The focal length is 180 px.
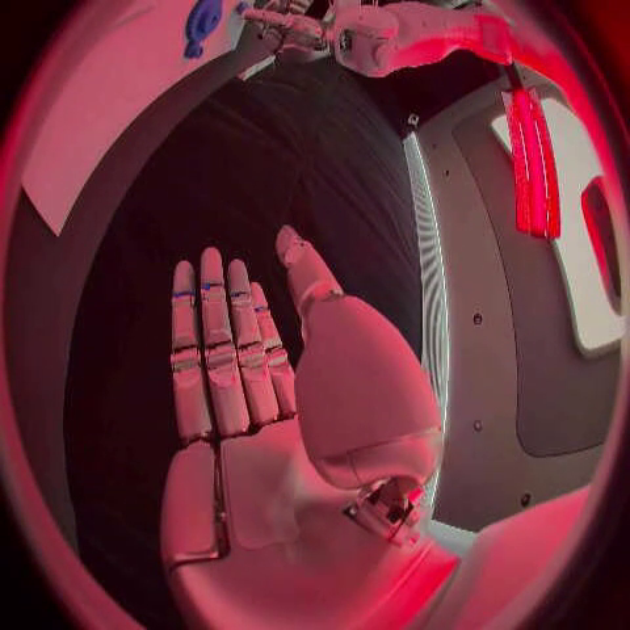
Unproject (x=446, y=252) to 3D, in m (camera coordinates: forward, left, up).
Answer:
(1.440, -1.390, 0.501)

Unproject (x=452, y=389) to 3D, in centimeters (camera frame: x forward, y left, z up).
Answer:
(120.1, -124.2, -52.4)

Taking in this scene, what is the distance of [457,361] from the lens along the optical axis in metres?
1.213

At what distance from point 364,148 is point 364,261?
2.976 ft

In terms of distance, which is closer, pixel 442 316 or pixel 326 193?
pixel 326 193

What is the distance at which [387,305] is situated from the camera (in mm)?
1147

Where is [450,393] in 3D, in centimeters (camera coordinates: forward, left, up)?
(120.4, -123.5, -55.4)

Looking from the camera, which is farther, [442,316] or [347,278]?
[442,316]

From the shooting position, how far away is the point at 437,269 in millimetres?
1476

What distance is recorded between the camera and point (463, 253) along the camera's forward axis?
4.174 feet

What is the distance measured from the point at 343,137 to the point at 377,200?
475 mm

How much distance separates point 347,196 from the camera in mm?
1007

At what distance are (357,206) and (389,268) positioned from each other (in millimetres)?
428

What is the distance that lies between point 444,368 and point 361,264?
1.087 meters

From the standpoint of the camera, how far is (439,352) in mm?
1296

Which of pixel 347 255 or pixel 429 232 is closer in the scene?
pixel 347 255

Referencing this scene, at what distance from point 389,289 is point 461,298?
0.824m

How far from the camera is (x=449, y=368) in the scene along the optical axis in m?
1.261

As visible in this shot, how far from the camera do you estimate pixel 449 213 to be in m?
1.421

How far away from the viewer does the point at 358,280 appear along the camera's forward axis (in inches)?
39.04

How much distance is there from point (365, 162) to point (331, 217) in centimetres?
72.5
